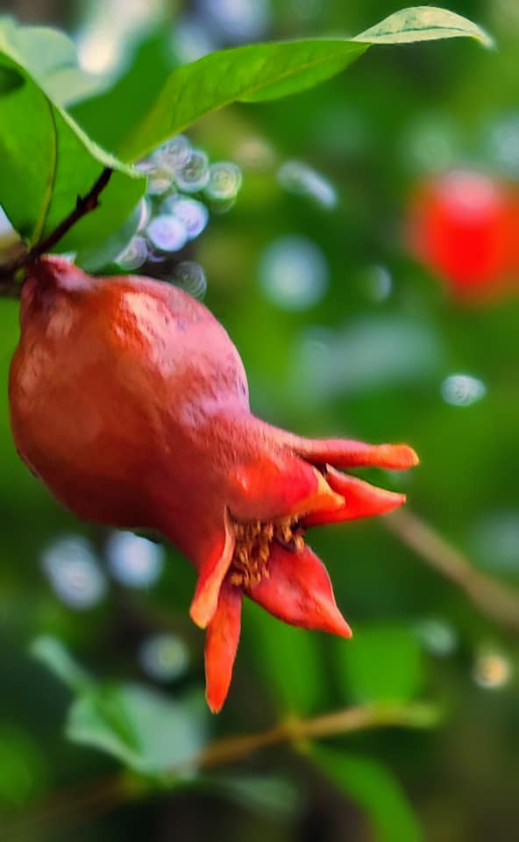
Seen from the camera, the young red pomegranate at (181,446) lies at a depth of 209 millimetres.
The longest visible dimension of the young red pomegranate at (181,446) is 62 millimetres.
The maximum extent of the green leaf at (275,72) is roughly 50 millimetres.
